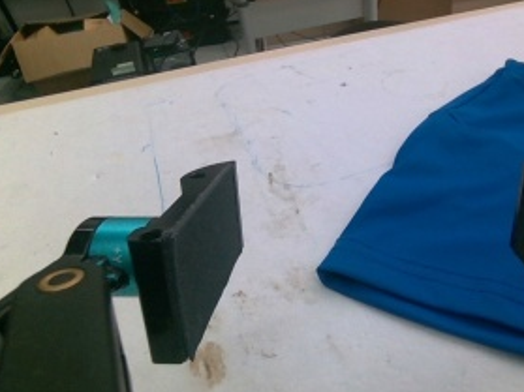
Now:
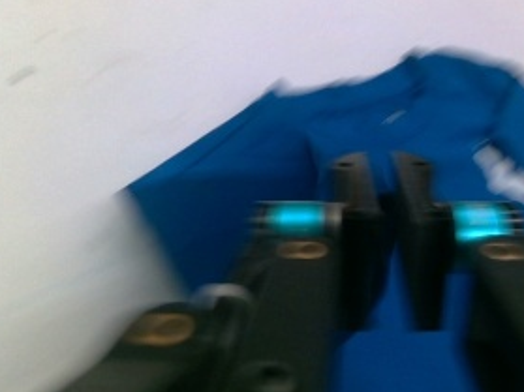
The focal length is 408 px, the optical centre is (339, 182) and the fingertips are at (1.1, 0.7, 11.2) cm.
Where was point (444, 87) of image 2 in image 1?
out of view
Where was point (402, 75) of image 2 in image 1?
out of view
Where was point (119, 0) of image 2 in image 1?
[383, 51]
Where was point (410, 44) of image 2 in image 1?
out of view
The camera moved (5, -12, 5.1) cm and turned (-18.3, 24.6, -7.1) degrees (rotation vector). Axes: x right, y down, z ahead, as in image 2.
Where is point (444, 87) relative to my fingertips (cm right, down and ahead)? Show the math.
Same point in image 1: out of view, so can't triangulate
Estimated depth ~ 30.0 cm
Right of the camera = (x - centre x) * depth / focal length = (444 - 339) * 30.0 / 408 = 7.7 cm
Down from the camera = (y - centre y) * depth / focal length = (87 - 182) * 30.0 / 408 = -7.0 cm
Offset = (right, down, depth) - fingertips = (7.7, -7.0, 30.0) - (1.1, 0.7, 11.2) = (6.6, -7.7, 18.8) cm
Would the fingertips close on that exact spot? no
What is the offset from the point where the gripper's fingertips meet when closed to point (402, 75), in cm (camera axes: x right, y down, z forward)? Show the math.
Same point in image 1: out of view, so can't triangulate
Estimated depth ~ 29.5 cm
Right of the camera = (x - centre x) * depth / focal length = (402 - 339) * 29.5 / 408 = 4.6 cm
Down from the camera = (y - centre y) * depth / focal length = (75 - 182) * 29.5 / 408 = -7.7 cm
Offset = (right, down, depth) - fingertips = (4.6, -7.7, 29.5) - (1.1, 0.7, 11.2) = (3.5, -8.4, 18.3) cm
Would the fingertips close on that exact spot? no
